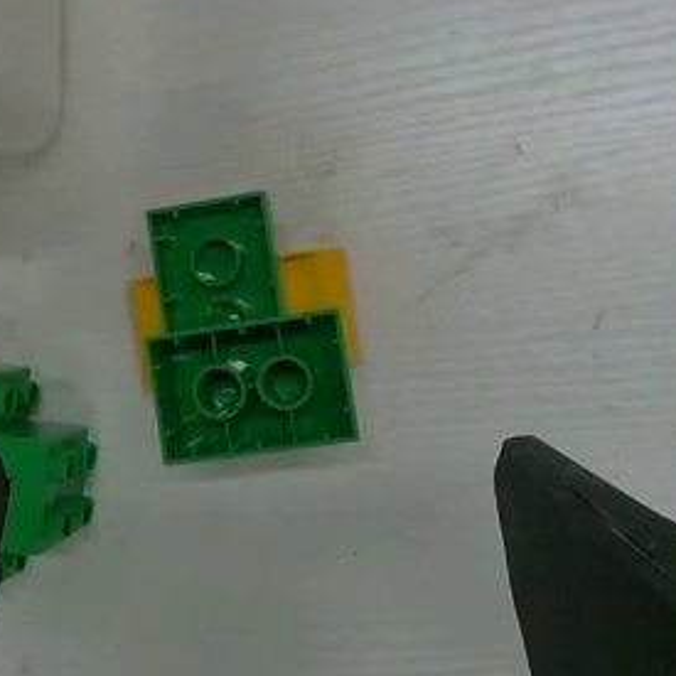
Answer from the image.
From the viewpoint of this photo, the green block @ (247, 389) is 23.2 centimeters away.
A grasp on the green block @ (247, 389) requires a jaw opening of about 3.2 centimeters.
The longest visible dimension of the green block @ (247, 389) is 4.7 centimeters.
